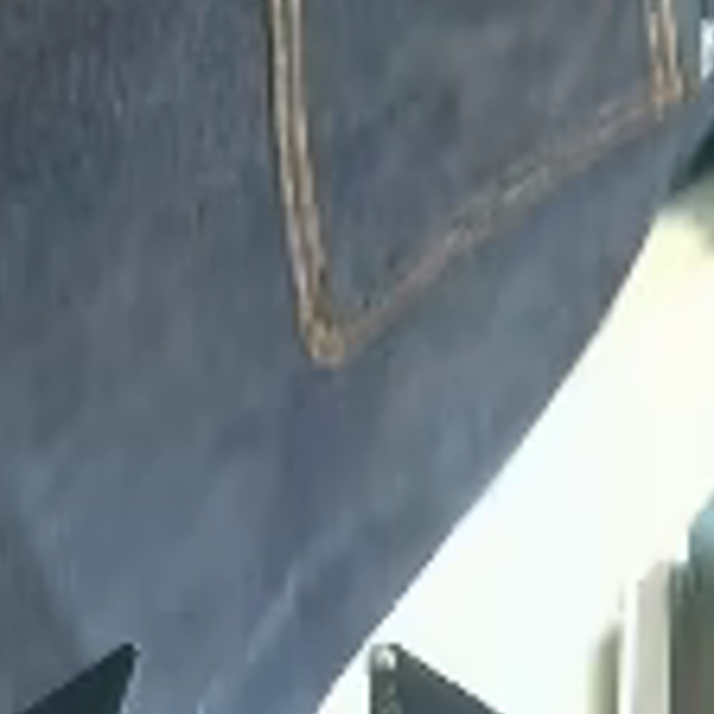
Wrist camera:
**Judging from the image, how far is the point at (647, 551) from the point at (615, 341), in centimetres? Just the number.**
10.1

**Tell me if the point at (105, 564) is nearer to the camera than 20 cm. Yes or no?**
No.

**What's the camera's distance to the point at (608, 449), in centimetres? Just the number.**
54.0

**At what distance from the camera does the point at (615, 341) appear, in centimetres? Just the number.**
52.8

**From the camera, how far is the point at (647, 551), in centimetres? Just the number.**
58.7

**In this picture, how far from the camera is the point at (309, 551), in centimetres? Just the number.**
36.9

